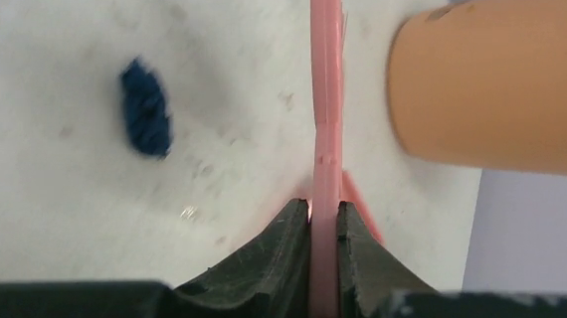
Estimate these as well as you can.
Measured from the camera, the blue scrap near [146, 116] is 26.2 cm away.
The blue scrap near [146, 116] is approximately 2.6 cm in width.
The overall length of the blue scrap near [146, 116] works out to 6.0 cm.
